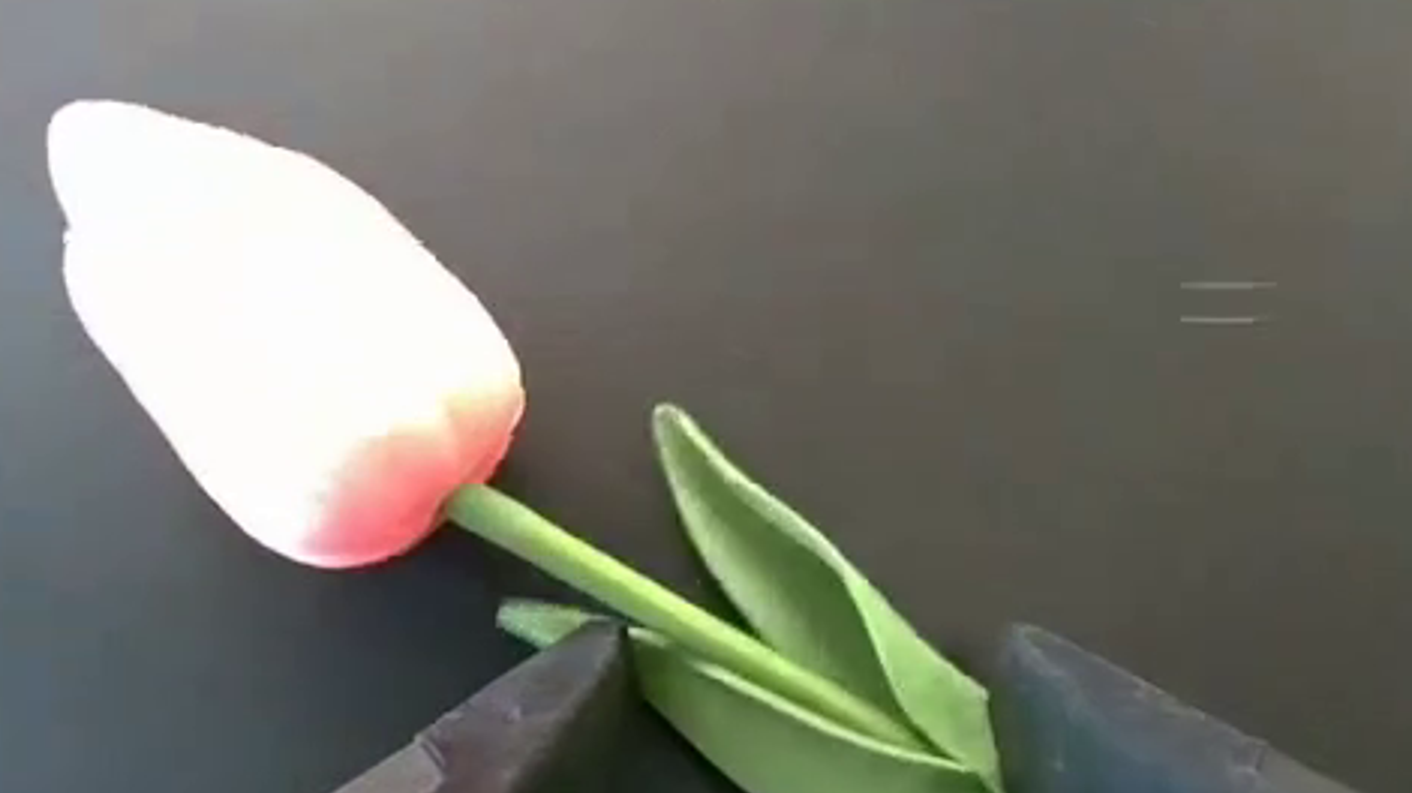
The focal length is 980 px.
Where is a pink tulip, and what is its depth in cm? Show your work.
Location: (289, 328)
Edges: (151, 415), (370, 197)
Size in the image = √((370 - 151)² + (415 - 197)²) = 309 px
Physical size ≈ 2.9 cm
Distance = focal length · physical size / size in the image = 980 · 2.9 / 309 = 9.2 cm
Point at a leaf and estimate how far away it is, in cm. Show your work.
Location: (815, 632)
Edges: (663, 464), (999, 782)
Size in the image = √((999 - 663)² + (782 - 464)²) = 463 px
Physical size ≈ 4.9 cm
Distance = focal length · physical size / size in the image = 980 · 4.9 / 463 = 10.4 cm
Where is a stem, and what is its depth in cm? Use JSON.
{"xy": [698, 635], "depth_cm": 9.8}
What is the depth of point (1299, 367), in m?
0.121
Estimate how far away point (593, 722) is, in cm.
8.5
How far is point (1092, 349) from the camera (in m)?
0.118
